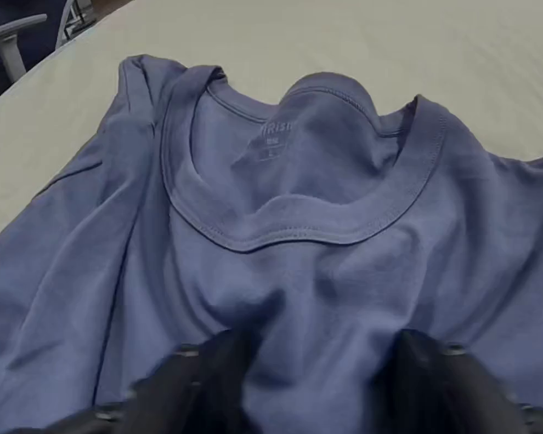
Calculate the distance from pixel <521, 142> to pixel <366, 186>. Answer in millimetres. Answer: about 109 millimetres
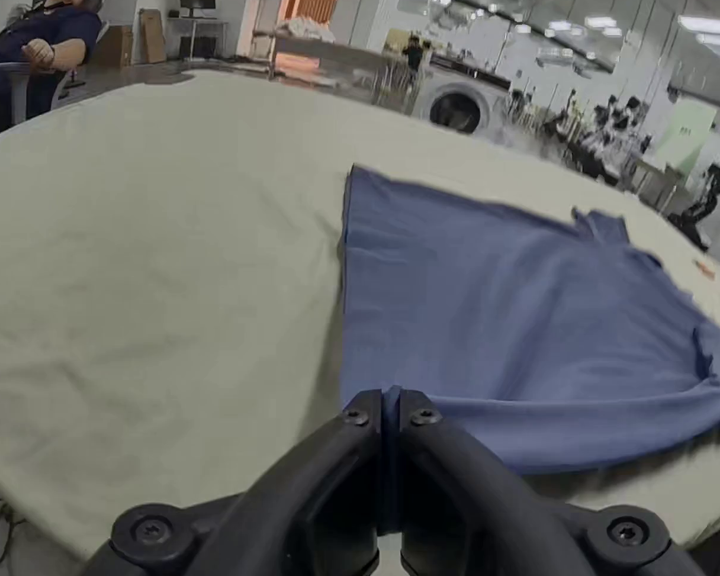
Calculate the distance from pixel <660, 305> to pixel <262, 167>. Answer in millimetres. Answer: about 638 millimetres
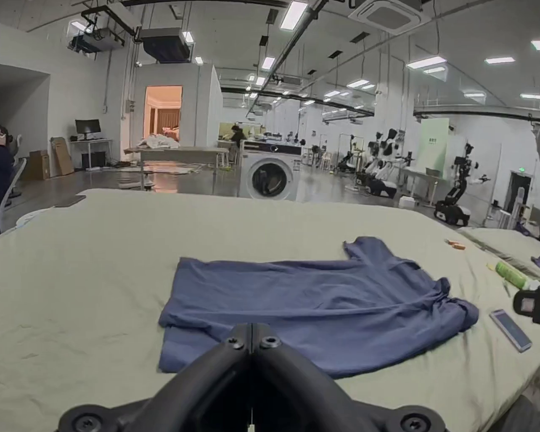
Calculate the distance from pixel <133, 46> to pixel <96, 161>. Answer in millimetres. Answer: about 3505 millimetres
